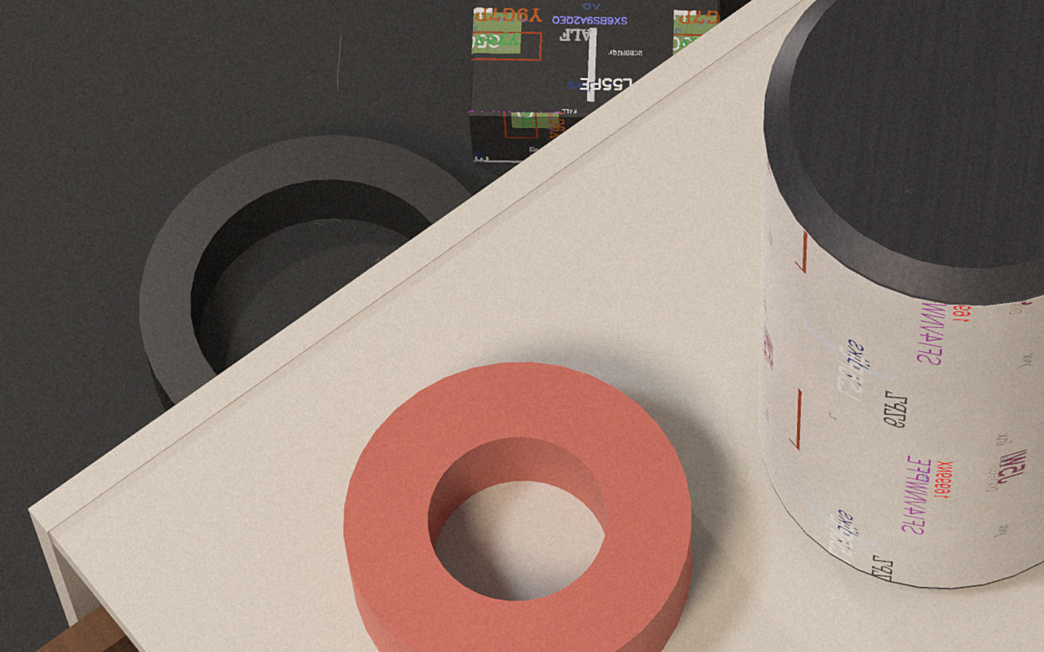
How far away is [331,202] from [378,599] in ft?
1.618

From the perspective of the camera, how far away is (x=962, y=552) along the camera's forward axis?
0.762m

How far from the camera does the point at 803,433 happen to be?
0.747m

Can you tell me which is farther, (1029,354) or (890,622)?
(890,622)

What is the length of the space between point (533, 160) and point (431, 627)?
0.107 m

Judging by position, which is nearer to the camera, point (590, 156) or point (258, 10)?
point (590, 156)

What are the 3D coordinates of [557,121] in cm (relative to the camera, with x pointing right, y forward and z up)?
(1.0, 124.0, 5.9)

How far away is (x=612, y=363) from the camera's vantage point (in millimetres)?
804

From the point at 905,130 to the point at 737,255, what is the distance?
0.431 ft

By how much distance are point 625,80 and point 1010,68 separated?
0.555 meters

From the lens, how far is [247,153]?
1242 mm

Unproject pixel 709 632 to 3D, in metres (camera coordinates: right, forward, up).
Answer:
(0.034, 0.779, -0.055)

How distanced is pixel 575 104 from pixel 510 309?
433 mm

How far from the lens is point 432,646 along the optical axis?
0.760 meters

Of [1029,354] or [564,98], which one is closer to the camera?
[1029,354]

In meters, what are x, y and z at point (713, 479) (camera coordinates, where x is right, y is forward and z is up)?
(0.035, 0.793, -0.028)

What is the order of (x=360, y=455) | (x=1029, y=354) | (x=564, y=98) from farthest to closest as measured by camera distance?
(x=564, y=98) → (x=360, y=455) → (x=1029, y=354)

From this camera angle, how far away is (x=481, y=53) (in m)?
1.247

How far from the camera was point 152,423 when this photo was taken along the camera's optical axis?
802 millimetres

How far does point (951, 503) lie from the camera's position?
743 mm

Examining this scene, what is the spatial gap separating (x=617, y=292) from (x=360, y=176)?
433mm

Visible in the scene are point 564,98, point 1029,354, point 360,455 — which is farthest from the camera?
point 564,98

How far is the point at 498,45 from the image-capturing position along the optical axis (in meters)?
1.248
